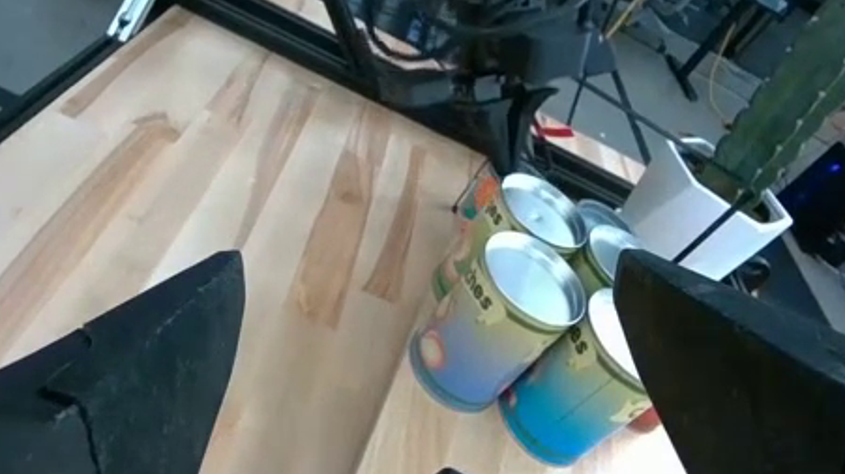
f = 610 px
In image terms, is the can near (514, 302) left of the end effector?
no
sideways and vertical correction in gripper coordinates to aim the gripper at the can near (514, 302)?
5.8 cm to the right and 12.1 cm down
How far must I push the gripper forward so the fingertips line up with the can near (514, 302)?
approx. 19.0 cm
